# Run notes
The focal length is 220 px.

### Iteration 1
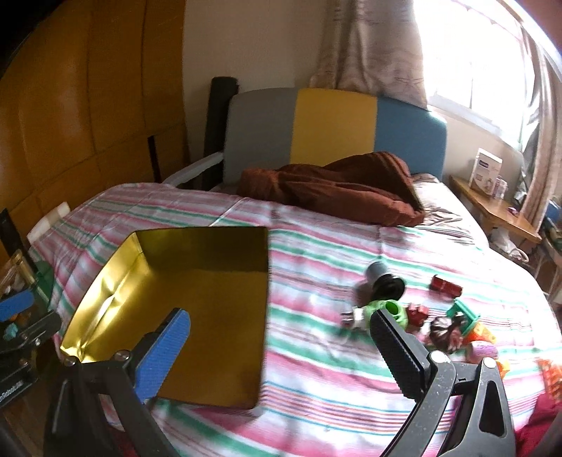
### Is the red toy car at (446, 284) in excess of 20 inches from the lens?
no

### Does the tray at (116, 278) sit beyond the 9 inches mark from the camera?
yes

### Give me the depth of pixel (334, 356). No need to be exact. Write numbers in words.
nine inches

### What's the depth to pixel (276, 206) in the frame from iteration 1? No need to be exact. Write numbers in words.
twenty-one inches

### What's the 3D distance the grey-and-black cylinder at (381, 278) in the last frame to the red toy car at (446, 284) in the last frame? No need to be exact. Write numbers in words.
six inches


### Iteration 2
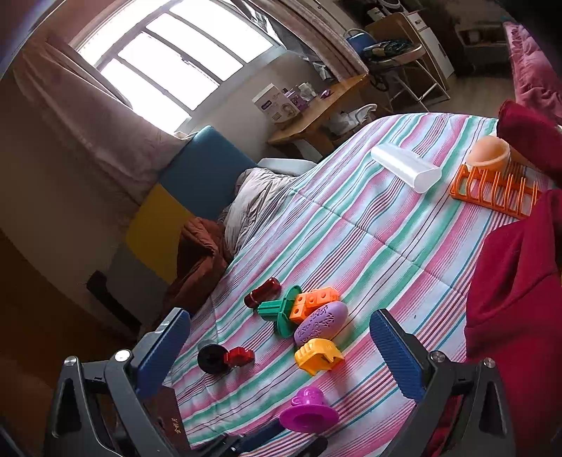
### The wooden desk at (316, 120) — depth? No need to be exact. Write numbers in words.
thirty inches


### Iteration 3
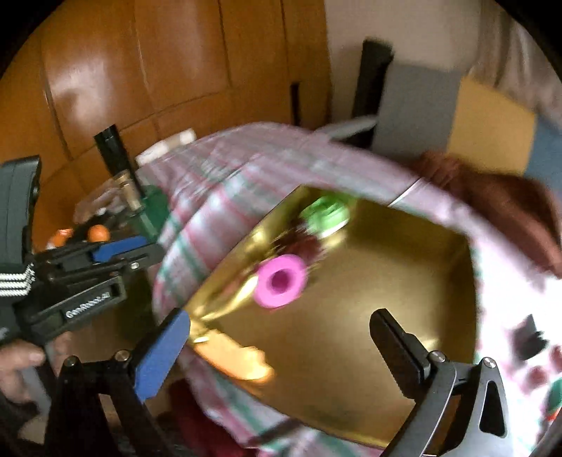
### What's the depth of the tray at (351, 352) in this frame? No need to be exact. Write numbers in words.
eight inches

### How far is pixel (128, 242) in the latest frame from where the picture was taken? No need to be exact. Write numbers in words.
seven inches

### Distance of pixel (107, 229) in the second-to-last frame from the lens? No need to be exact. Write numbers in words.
forty-two inches


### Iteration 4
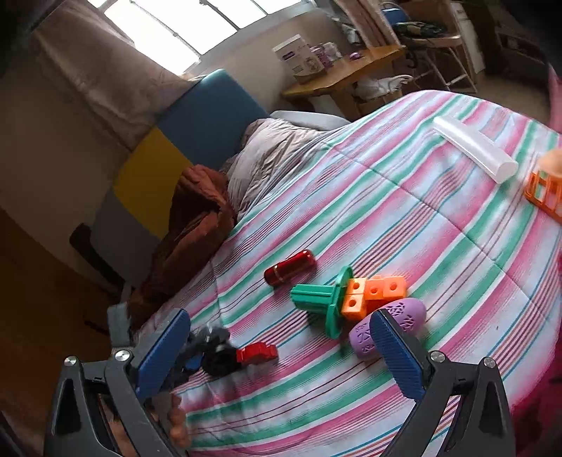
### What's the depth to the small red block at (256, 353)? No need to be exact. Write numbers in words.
nine inches

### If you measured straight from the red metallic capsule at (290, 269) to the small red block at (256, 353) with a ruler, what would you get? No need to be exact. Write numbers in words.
four inches

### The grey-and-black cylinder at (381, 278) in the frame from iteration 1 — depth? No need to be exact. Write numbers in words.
eleven inches

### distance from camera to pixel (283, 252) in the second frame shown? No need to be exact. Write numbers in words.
sixteen inches

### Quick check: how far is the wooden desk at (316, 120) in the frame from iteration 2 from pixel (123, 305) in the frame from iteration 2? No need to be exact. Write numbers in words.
fifty-six inches

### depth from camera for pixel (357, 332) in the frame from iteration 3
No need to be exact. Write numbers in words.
eight inches

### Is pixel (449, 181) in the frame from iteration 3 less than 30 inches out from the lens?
yes

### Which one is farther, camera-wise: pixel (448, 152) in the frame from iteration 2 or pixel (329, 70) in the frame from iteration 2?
pixel (329, 70) in the frame from iteration 2

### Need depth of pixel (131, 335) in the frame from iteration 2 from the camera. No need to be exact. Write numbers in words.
fifty-four inches

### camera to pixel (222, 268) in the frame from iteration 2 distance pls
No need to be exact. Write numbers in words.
twenty inches

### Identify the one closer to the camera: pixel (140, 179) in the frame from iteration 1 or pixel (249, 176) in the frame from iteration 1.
pixel (249, 176) in the frame from iteration 1

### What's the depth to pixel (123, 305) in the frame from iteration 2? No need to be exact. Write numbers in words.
forty inches

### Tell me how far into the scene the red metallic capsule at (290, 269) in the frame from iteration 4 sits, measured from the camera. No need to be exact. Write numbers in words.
eleven inches

